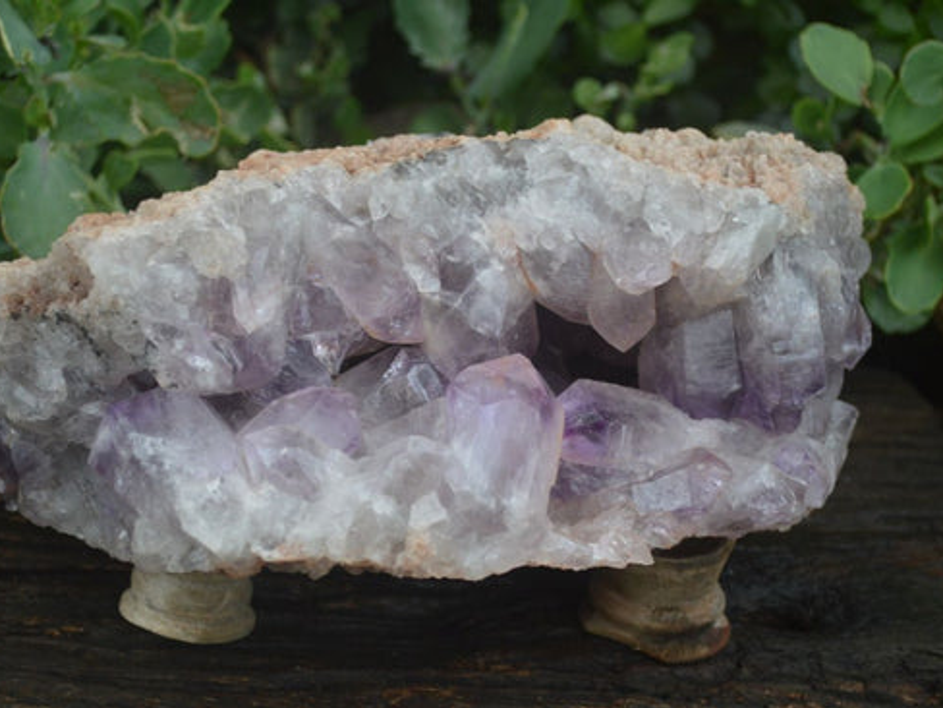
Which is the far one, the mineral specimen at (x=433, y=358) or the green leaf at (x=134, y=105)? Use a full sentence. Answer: Between the mineral specimen at (x=433, y=358) and the green leaf at (x=134, y=105), the object deeper in the scene is the green leaf.
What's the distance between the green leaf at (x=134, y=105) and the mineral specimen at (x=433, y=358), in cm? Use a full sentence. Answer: The 3D distance between the green leaf at (x=134, y=105) and the mineral specimen at (x=433, y=358) comes to 16.0 centimetres.
